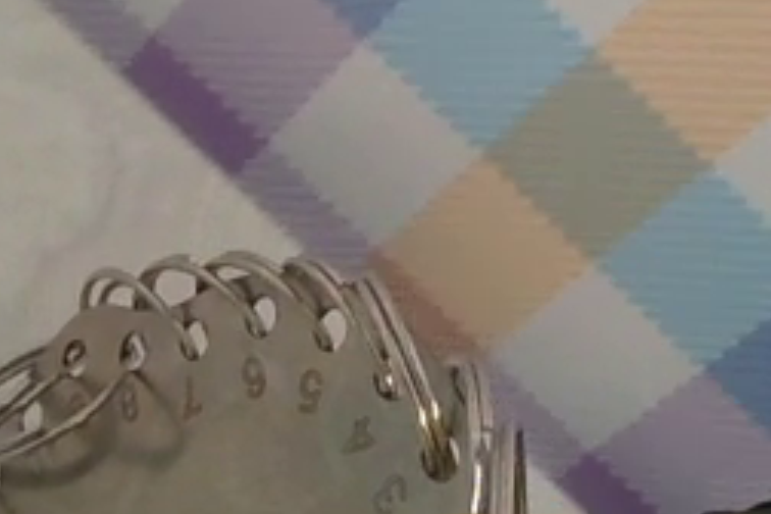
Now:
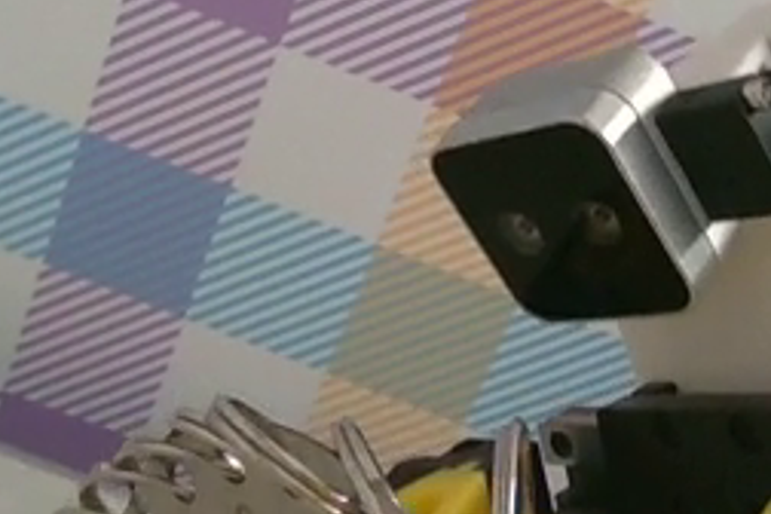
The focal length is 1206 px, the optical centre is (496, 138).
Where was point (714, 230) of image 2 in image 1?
moved
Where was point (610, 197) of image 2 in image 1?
moved
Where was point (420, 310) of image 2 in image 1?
[602, 133]
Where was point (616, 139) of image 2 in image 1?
moved
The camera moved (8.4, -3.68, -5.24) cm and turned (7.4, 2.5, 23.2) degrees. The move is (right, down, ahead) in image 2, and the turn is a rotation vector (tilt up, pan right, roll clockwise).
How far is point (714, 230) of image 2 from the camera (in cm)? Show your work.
In image 1: it moved, so can't triangulate
Depth by eye ≈ 20.3 cm
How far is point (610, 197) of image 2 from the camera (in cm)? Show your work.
In image 1: it moved, so can't triangulate
Depth by eye ≈ 19.6 cm
